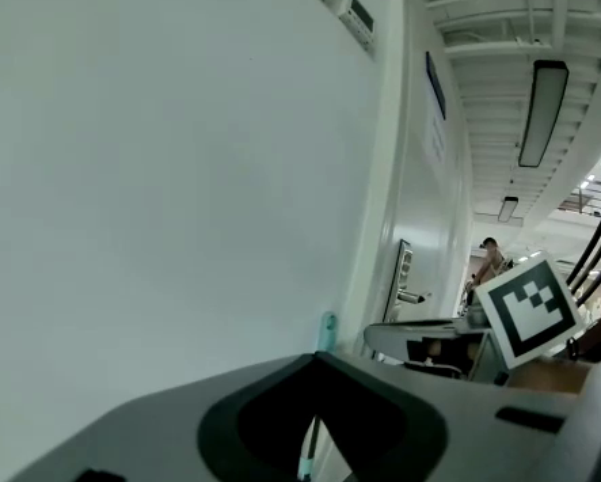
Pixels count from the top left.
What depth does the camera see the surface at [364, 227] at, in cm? I'd say 31.8 centimetres.
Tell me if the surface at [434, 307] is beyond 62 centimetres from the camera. Yes
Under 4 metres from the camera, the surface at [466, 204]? Yes
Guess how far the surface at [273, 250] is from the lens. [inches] 8.2 inches or so.
